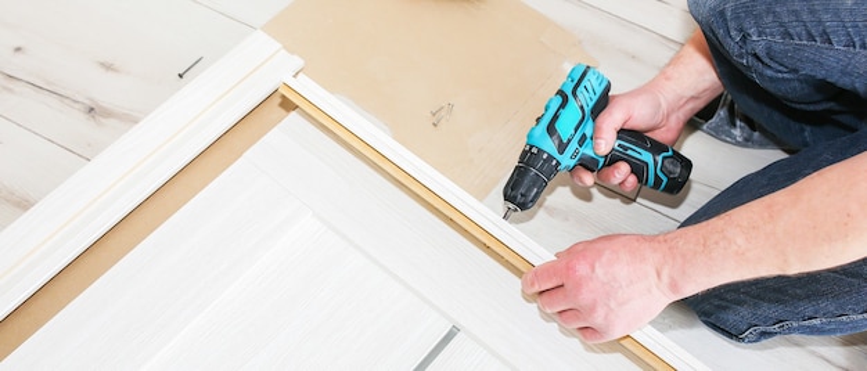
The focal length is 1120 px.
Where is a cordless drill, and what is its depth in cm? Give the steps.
Location: (576, 144)
Edges: (524, 146), (691, 162)
Size in pixels = √((691 - 524)² + (162 - 146)²) = 168 px
Physical size ≈ 16.0 cm
Depth = focal length · physical size / size in pixels = 1120 · 16.0 / 168 = 106.7 cm
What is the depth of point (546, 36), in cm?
127.7
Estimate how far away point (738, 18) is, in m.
1.02
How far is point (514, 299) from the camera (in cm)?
99.5
